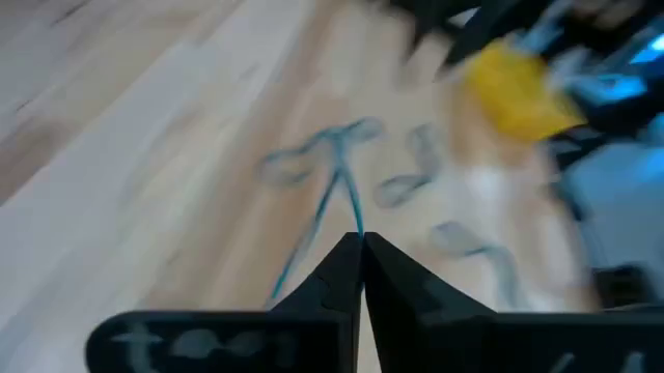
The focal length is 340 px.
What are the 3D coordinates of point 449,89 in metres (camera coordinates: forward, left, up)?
(0.492, -0.170, 0.148)

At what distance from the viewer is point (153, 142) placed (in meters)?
0.251

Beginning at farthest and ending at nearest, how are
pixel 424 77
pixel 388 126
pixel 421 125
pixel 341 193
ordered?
1. pixel 424 77
2. pixel 421 125
3. pixel 388 126
4. pixel 341 193

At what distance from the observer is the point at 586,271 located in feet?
1.239

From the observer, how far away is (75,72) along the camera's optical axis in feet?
0.848

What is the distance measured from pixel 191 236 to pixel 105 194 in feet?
0.200

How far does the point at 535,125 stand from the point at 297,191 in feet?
1.198

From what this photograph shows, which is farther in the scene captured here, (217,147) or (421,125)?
(421,125)

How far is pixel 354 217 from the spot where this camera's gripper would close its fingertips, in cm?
18.0

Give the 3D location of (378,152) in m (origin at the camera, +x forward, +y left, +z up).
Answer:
(0.348, -0.045, 0.039)

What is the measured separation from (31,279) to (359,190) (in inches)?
9.10

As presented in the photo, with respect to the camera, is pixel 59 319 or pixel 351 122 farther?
pixel 351 122

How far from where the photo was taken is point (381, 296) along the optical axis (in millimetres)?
81

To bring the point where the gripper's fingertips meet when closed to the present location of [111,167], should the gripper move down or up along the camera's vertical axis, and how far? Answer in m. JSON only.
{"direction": "up", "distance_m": 0.035}

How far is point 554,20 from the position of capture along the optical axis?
21.7 cm

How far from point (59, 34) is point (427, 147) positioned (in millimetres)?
361

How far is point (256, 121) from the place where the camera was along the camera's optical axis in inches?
12.00

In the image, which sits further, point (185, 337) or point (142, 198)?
point (142, 198)

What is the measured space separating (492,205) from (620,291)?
14.5 centimetres

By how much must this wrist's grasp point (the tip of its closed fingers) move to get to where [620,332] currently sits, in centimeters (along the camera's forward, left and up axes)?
(-7.4, -2.1, 0.4)

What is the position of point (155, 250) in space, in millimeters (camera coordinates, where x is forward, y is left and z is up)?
(211, 113, -38)

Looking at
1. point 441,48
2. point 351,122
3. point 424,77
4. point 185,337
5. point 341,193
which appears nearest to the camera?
point 185,337

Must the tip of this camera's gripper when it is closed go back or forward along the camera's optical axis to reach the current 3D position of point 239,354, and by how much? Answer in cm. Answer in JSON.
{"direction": "back", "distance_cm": 7.4}

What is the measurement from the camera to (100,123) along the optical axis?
0.243m

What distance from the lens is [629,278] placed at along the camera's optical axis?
1.086 feet

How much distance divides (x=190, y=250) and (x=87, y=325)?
0.214ft

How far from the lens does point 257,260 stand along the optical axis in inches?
9.21
